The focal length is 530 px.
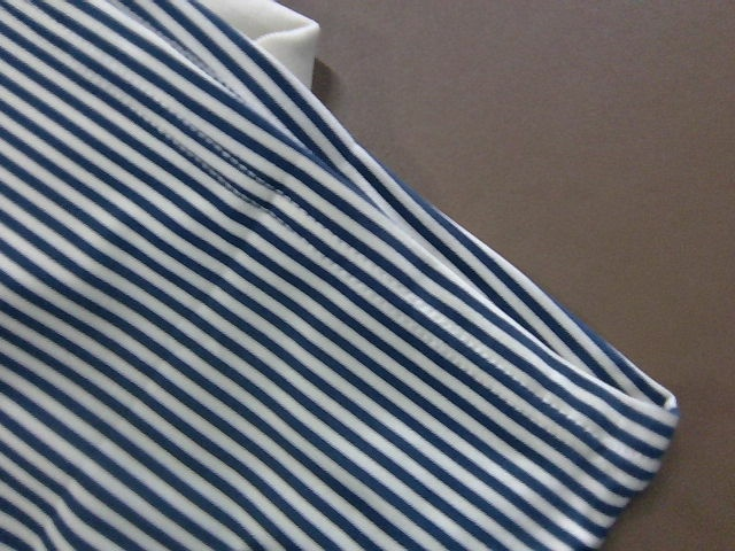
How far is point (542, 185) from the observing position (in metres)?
0.157

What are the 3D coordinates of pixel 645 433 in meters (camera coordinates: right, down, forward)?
(0.074, 0.043, 0.141)

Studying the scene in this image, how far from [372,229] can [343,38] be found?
62 mm

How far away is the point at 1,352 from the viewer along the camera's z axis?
0.474 ft

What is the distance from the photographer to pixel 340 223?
14.8 cm

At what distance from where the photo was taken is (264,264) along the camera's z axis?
0.490 ft

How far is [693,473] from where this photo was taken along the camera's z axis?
0.478 feet

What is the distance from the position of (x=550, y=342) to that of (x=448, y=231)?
42 mm

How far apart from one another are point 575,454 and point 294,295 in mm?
88

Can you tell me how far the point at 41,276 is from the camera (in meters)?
0.142

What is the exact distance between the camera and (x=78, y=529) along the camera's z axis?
0.452 feet

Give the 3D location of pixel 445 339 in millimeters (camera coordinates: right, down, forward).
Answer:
(21, 18, 145)

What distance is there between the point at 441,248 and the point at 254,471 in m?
0.079

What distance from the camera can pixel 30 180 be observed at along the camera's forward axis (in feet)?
0.489

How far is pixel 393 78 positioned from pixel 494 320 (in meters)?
0.078

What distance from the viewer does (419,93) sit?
160 mm

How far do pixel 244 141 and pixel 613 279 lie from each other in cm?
11.2

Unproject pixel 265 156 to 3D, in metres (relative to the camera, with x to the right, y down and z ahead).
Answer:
(-0.029, -0.033, 0.148)
